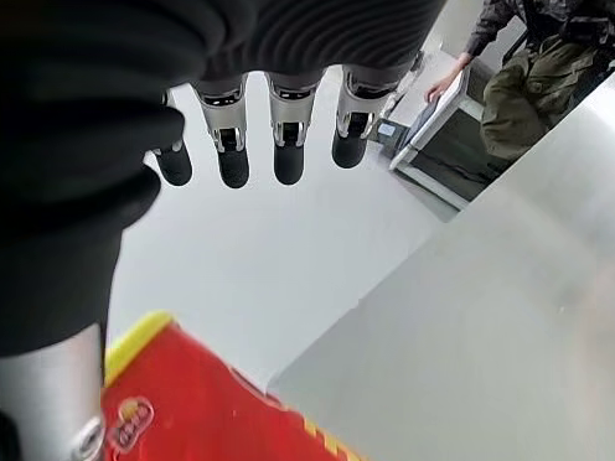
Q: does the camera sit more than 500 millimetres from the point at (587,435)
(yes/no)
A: no
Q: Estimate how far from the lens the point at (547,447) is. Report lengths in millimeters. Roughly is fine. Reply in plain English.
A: It's roughly 228 millimetres from the lens.
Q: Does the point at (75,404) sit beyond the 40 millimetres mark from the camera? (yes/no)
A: yes
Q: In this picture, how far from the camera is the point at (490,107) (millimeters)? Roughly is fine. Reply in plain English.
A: Roughly 1549 millimetres.
